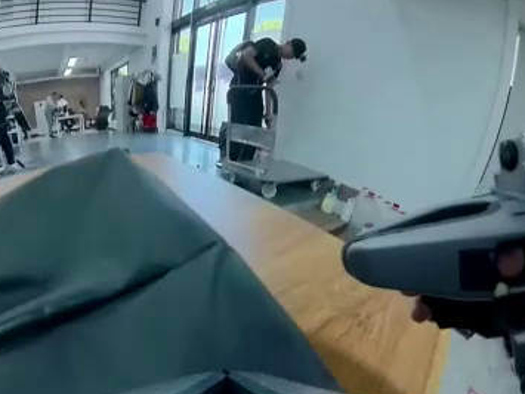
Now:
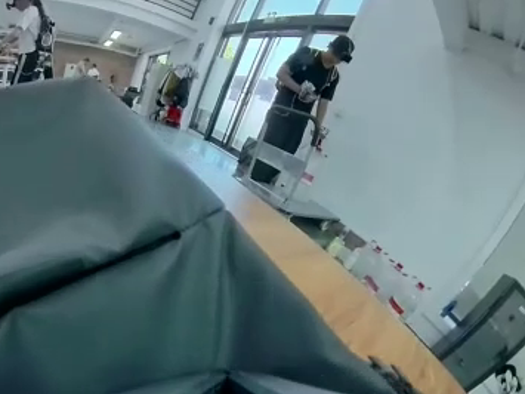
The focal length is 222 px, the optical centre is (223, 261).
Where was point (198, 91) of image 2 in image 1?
[165, 91]
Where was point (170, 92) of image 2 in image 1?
[140, 100]
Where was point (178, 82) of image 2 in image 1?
[143, 89]
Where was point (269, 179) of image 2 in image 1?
[250, 156]
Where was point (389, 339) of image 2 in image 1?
[309, 248]
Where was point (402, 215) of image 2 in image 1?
[386, 155]
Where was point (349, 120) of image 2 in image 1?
[311, 78]
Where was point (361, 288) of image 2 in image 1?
[292, 217]
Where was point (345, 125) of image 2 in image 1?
[308, 83]
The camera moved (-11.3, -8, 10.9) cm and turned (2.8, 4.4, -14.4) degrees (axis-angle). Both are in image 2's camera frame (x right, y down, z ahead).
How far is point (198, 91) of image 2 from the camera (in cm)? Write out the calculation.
In image 1: (165, 91)
Lens distortion: too large to triangulate
Estimated depth ≈ 437.4 cm
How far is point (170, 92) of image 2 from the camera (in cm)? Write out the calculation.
In image 1: (140, 100)
Lens distortion: too large to triangulate
Estimated depth ≈ 430.2 cm
